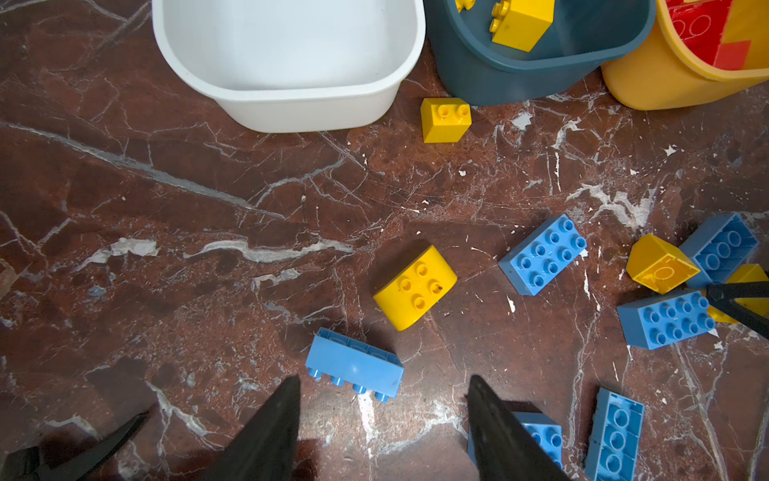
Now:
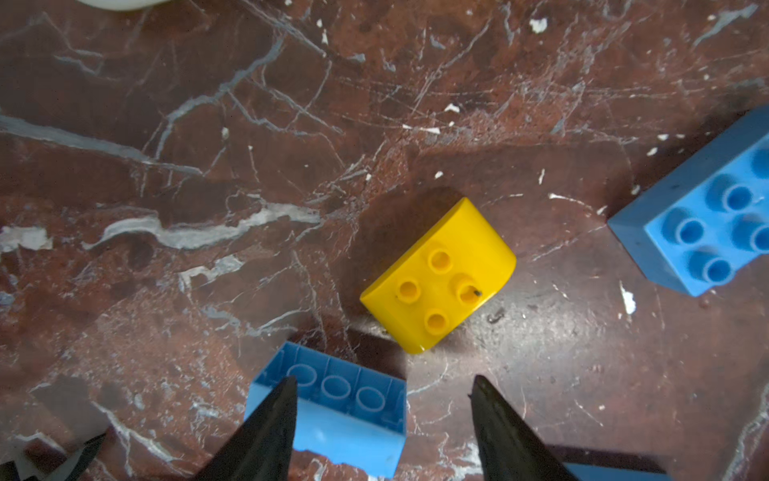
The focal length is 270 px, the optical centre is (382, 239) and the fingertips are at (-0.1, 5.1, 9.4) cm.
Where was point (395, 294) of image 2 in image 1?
[398, 288]
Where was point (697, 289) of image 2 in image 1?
[534, 291]
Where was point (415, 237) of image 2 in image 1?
[407, 263]
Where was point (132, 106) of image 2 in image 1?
[248, 176]
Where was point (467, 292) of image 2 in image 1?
[435, 288]
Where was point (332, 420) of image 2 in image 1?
[361, 360]
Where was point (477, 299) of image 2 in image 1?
[441, 292]
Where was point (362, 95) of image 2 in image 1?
[382, 190]
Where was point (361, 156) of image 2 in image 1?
[378, 219]
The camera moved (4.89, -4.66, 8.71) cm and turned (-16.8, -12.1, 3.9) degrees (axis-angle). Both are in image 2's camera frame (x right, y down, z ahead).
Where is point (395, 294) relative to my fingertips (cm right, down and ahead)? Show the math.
Same point in image 1: (398, 288)
Lens distortion: small
With the camera's turn undone = (398, 288) rotated by (16.8, 12.1, -3.9) degrees = (457, 205)
Shift in y = 205 - 294 = -89 px
Pixels from centre = 205 - 239 = -34 px
Depth = (focal length × move down - pixels from centre × move ahead) / shift = (270 × (-4.66) - (-34) × 8.71) / (-89) = (-1258.2 - (-296.14)) / (-89) = -962.06 / (-89) = 10.8 cm
Right of the camera ≈ 0.5 cm
Down from the camera ≈ 2.0 cm
Offset = (right, down, depth) - fingertips = (0.5, 2.0, 10.8) - (-0.1, 5.1, 9.4) = (0.6, -3.1, 1.4) cm
If I closed now, would that point be between the fingertips? no
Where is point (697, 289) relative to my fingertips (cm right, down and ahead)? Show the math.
Same point in image 1: (534, 291)
Lens distortion: small
With the camera's turn undone = (534, 291) rotated by (16.8, 12.1, -3.9) degrees = (620, 199)
Shift in y = 199 - 289 = -90 px
Pixels from centre = 199 - 239 = -40 px
Depth = (focal length × move down - pixels from centre × move ahead) / shift = (270 × (-4.66) - (-40) × 8.71) / (-90) = (-1258.2 - (-348.4)) / (-90) = -909.8 / (-90) = 10.1 cm
Right of the camera ≈ 11.8 cm
Down from the camera ≈ 1.7 cm
Offset = (right, down, depth) - fingertips = (11.8, 1.7, 10.1) - (-0.1, 5.1, 9.4) = (11.9, -3.4, 0.7) cm
If I closed now, would that point be between the fingertips? no
